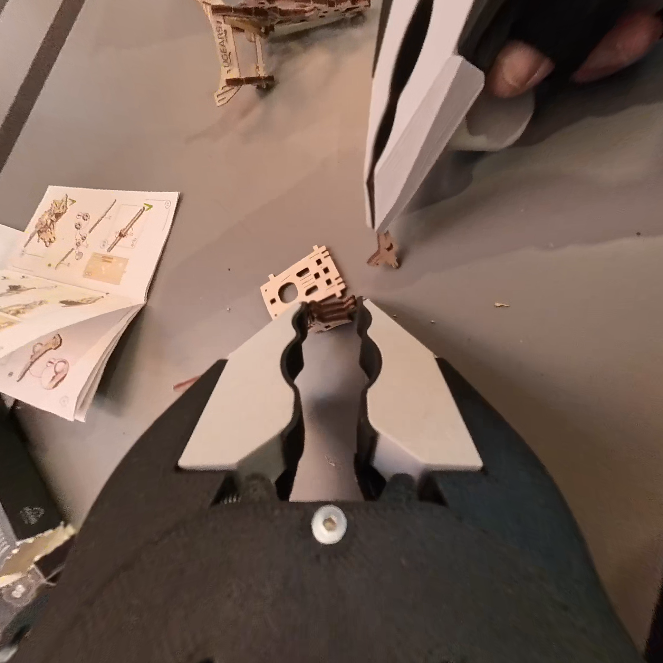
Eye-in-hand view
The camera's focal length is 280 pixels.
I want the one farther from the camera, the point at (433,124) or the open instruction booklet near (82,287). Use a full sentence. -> Of the point at (433,124) and the open instruction booklet near (82,287), the one with the larger depth is the open instruction booklet near (82,287).
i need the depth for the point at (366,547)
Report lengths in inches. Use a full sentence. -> The point at (366,547) lies at roughly 1.8 in from the camera.
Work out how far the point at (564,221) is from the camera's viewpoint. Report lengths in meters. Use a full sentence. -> The estimated depth of the point at (564,221) from the camera is 0.134 m.
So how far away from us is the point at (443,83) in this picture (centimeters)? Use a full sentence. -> The distance from the camera to the point at (443,83) is 9.0 cm.
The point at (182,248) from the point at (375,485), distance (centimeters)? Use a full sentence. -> A straight line from the point at (182,248) to the point at (375,485) would be 20.1 cm long.
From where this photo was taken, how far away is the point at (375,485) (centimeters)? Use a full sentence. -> Along the camera's viewing axis, the point at (375,485) is 13.8 cm out.
